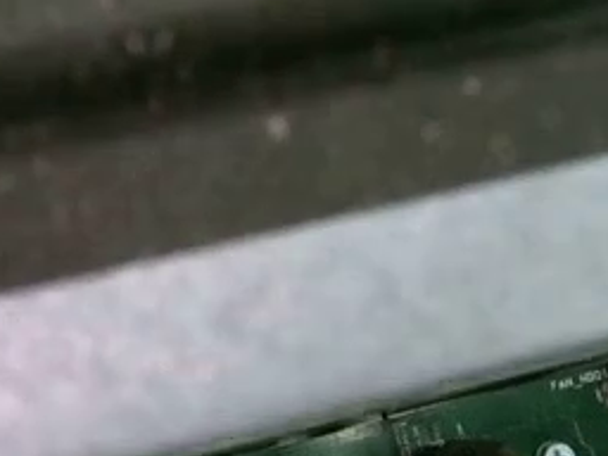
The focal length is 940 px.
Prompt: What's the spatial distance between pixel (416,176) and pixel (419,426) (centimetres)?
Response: About 16 cm, straight-line.

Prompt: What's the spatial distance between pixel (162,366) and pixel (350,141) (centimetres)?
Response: About 1 cm, straight-line.

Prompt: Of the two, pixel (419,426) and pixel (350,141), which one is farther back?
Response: Pixel (419,426) is further away.

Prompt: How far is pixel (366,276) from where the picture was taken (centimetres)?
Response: Estimated at 3 cm.

